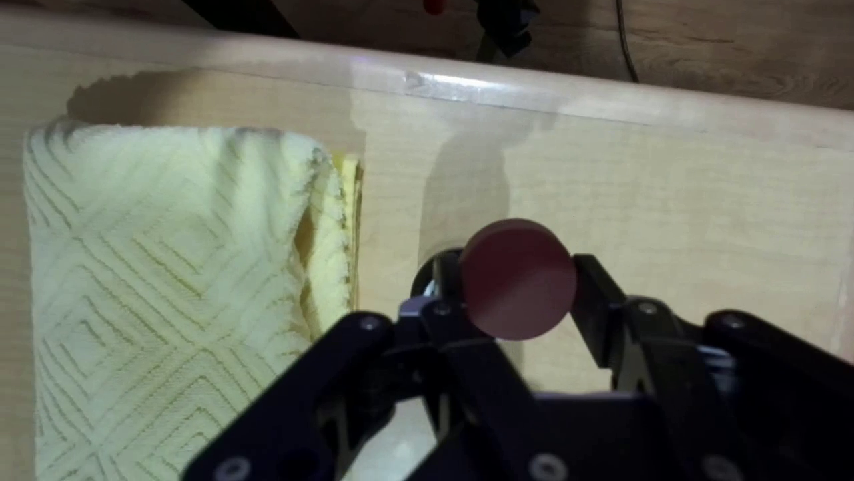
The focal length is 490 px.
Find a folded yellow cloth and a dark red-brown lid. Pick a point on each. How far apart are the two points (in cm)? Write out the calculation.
Folded yellow cloth: pixel (167, 300), depth ≈ 23.5 cm
Dark red-brown lid: pixel (519, 287), depth ≈ 16.2 cm
Offset across the image ≈ 15.6 cm
Depth offset = 23.5 − 16.2 = 7.3 cm
Total distance = √(offset across the image² + depth offset²) = √(15.6² + 7.3²) = 17.2 cm
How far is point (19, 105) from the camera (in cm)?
27.2
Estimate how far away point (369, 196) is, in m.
0.27
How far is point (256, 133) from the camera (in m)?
0.21
